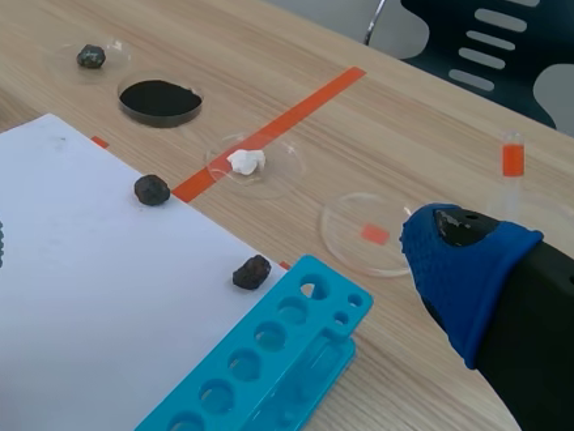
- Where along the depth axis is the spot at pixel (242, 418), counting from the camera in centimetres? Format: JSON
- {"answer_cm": 24.3}
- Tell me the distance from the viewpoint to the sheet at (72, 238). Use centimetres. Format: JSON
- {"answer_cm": 38.7}
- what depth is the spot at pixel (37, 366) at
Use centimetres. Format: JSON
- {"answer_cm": 31.4}
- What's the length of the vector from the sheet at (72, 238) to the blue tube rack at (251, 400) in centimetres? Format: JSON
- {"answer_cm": 21.5}
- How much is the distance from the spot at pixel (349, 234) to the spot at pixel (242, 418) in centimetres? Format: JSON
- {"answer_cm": 22.7}
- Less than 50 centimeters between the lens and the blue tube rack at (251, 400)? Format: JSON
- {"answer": true}
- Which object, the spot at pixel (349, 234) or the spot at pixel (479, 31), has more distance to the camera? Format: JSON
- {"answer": "spot at pixel (479, 31)"}
